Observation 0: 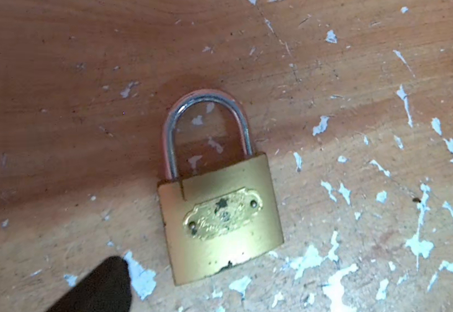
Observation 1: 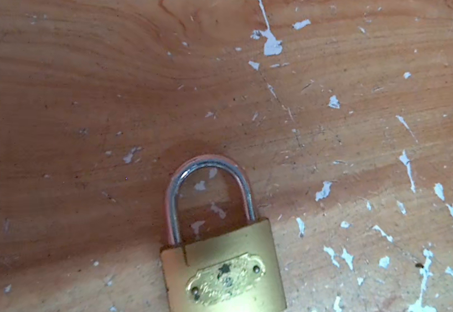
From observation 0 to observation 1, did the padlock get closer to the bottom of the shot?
Yes.
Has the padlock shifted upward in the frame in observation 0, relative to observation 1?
Yes.
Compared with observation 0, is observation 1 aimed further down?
No.
